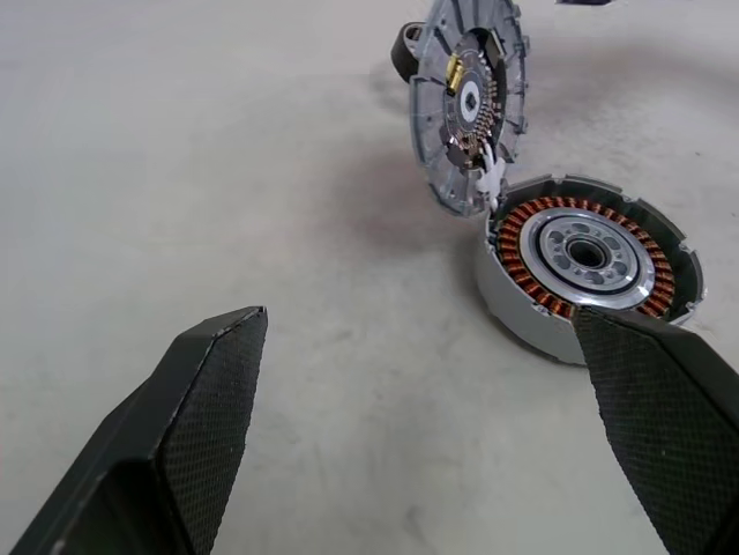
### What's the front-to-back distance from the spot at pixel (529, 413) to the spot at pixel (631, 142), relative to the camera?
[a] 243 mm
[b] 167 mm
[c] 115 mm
c

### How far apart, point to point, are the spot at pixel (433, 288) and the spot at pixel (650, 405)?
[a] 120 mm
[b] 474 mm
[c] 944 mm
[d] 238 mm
a

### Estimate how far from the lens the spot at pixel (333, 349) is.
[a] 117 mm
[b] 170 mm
b

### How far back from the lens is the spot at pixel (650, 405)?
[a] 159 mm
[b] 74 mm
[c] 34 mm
b

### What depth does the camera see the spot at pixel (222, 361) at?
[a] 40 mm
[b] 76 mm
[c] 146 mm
b

